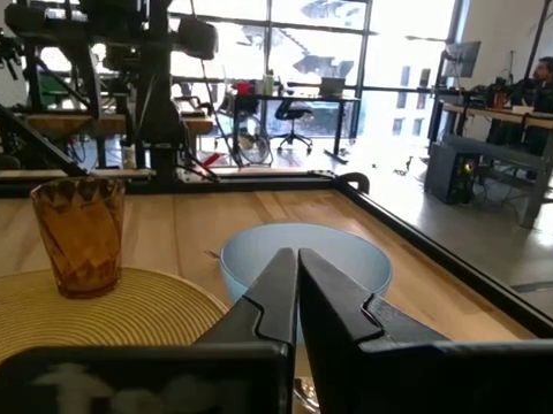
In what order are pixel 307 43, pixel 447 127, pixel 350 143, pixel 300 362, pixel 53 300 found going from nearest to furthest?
pixel 300 362 → pixel 53 300 → pixel 447 127 → pixel 307 43 → pixel 350 143

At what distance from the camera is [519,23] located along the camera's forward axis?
142.68 inches

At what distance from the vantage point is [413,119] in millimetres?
4706

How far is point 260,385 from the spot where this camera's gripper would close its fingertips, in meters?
0.075

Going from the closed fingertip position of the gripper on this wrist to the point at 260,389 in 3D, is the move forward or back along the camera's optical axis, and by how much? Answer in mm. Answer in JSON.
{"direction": "back", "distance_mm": 74}

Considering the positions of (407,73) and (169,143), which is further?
(407,73)

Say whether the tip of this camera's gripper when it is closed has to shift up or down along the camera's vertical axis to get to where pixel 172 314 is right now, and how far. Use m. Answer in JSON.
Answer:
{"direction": "down", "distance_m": 0.091}

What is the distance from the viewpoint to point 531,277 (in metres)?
2.185

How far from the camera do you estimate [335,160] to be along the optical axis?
426.9 centimetres

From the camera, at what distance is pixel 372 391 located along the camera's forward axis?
5.7 cm

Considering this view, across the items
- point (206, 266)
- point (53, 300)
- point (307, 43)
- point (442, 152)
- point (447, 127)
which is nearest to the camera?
point (53, 300)

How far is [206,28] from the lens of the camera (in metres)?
0.369

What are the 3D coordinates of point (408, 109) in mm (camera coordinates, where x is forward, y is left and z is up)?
(4666, -1623, 1200)

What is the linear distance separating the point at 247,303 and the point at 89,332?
1.096ft

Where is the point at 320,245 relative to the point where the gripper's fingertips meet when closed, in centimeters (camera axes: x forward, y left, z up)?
(34.4, -4.5, -2.8)

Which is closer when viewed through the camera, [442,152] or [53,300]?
[53,300]

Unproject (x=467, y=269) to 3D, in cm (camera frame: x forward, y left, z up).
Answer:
(48.4, -24.3, -8.0)

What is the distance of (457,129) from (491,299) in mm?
3615

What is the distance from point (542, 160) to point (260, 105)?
2561mm

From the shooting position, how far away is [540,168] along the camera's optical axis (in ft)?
9.039

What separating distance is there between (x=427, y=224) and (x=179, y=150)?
251.6 cm

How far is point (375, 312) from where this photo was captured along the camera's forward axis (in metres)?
0.069

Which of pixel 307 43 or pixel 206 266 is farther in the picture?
pixel 307 43

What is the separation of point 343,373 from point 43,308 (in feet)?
1.303

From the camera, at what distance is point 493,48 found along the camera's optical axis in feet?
12.353

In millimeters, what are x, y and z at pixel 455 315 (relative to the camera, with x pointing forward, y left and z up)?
(412, -194, -118)

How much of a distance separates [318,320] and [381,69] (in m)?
4.850
